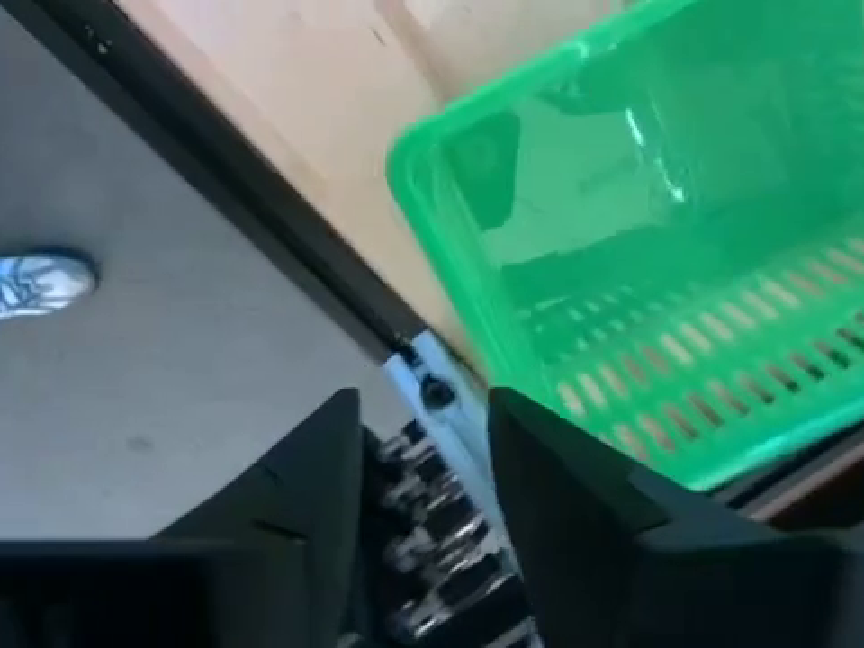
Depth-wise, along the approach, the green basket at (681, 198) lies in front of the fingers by 91 mm.
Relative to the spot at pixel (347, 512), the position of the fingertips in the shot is higher.
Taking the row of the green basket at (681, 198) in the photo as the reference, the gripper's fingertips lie below it.
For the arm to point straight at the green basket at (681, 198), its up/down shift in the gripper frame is 28 mm up.
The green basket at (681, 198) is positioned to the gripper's right.
